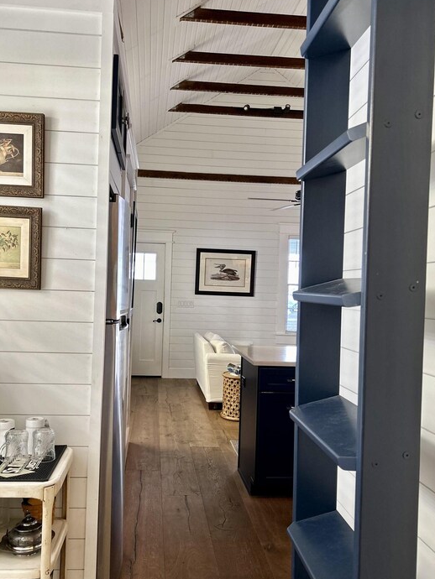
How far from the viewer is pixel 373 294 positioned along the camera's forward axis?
3.36ft

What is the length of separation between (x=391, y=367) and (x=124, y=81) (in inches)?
108

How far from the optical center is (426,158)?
1.05m

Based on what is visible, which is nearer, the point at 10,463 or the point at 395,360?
the point at 395,360

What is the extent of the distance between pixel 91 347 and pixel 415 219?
4.66 feet

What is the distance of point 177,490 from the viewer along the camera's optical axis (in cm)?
363

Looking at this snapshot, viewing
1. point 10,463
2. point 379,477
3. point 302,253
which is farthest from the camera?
point 10,463

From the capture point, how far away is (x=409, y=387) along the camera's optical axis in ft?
3.43

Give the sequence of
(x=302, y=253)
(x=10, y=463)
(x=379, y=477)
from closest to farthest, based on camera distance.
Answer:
(x=379, y=477), (x=302, y=253), (x=10, y=463)

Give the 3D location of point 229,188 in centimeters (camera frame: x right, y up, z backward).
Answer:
(18, 150, -799)

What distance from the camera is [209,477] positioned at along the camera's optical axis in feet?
12.9

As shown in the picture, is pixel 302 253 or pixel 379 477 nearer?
pixel 379 477

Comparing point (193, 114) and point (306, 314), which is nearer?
point (306, 314)

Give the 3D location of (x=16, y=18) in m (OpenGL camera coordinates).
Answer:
(-0.76, 1.03, -2.03)

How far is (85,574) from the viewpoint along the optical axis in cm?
207

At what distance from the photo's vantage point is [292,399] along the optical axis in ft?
11.9

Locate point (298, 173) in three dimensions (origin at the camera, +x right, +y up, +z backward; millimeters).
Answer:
(211, 304, -1411)

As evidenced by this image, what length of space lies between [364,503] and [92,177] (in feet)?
5.12

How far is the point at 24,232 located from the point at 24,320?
347 millimetres

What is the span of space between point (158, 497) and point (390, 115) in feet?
10.1

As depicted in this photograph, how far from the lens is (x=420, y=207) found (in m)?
1.04

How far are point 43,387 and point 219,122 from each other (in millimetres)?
6557

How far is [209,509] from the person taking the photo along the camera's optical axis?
3353 millimetres
